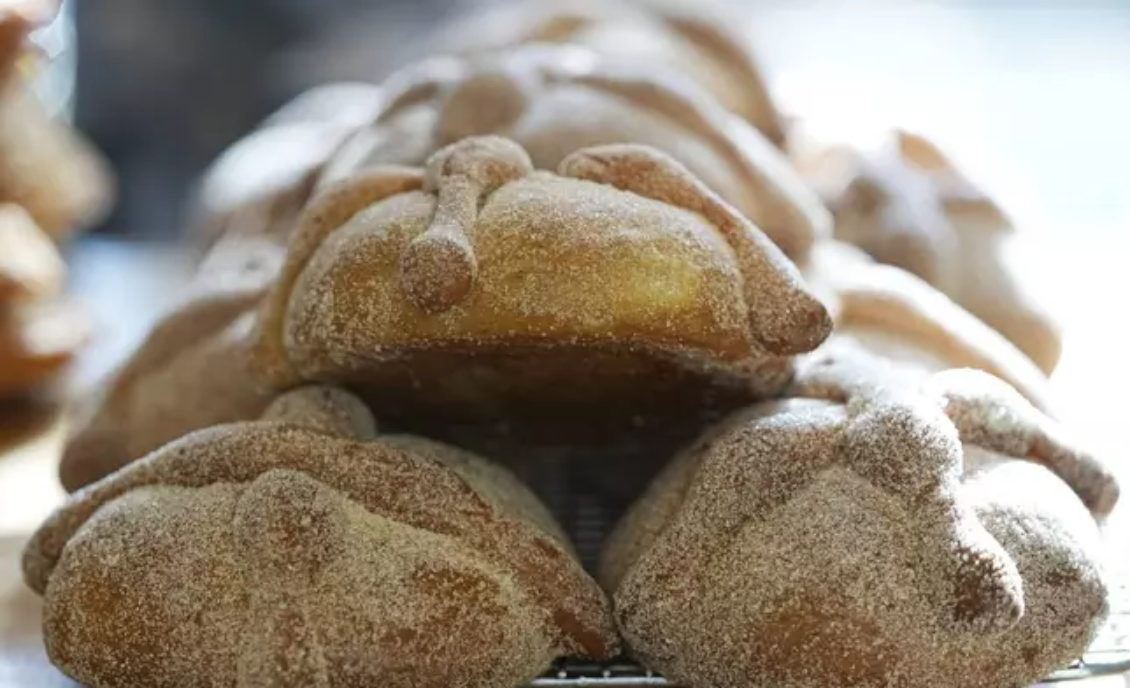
Input: Compared to the golden brown crust at (518, 295), how much farther from the lens is pixel (629, 88)? A rough figure will do. Say it as you would aloud.
Output: Ten centimetres.
Input: Pixel (493, 125) vs pixel (460, 490): is the first one nearer the camera? (Y/N)
Output: N.
Input: Is pixel (804, 390) at less than 31 centimetres from the camera? (Y/N)
Output: N.
Input: Give an estimate of the distance between the golden brown crust at (518, 295) and pixel (804, 390). A rough figure will do. Say it as you would aloud.
Output: Eight centimetres.
